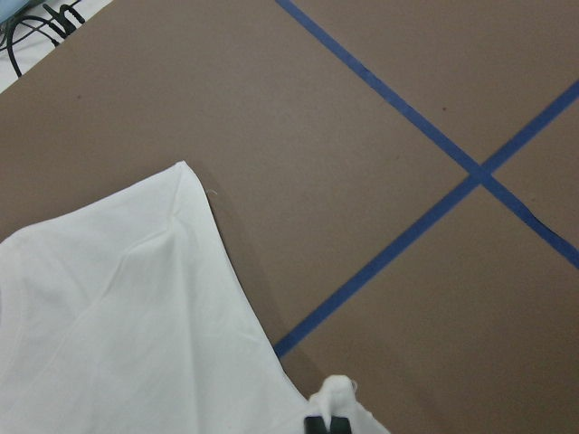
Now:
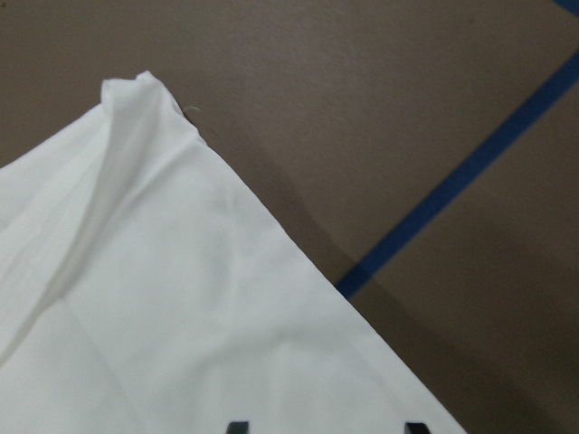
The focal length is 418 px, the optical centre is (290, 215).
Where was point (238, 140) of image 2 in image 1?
[241, 214]
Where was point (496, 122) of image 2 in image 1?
[407, 222]
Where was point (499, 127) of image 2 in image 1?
[409, 225]
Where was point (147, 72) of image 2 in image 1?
[183, 161]
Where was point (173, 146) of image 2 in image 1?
[195, 214]
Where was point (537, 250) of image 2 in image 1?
[426, 305]
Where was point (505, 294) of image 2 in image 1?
[405, 332]
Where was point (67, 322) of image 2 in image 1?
[97, 333]
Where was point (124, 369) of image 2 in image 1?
[138, 370]
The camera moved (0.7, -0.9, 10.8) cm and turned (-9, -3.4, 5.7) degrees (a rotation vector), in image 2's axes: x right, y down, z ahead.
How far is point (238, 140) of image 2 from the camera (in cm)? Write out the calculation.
Same point in image 1: (241, 214)
Lens distortion: small
With the camera's turn undone = (241, 214) rotated by (9, 3.4, -5.7) degrees = (262, 152)
Parallax in x = 262 - 238 = 24 px
Pixels from centre = 262 - 290 = -28 px
Depth = (focal length * move right - pixels from centre * move ahead) / parallax = (418 * 0.7 - (-28) * 10.8) / 24 = (292.6 - (-302.4)) / 24 = 595 / 24 = 24.8 cm
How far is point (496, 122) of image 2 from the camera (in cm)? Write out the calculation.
Same point in image 1: (407, 222)
Lens distortion: small
With the camera's turn undone = (407, 222) rotated by (9, 3.4, -5.7) degrees = (433, 142)
Parallax in x = 433 - 496 = -63 px
Pixels from centre = 433 - 290 = 143 px
Depth = (focal length * move right - pixels from centre * move ahead) / parallax = (418 * 0.7 - 143 * 10.8) / (-63) = (292.6 - 1544.4) / (-63) = -1251.8 / (-63) = 19.9 cm
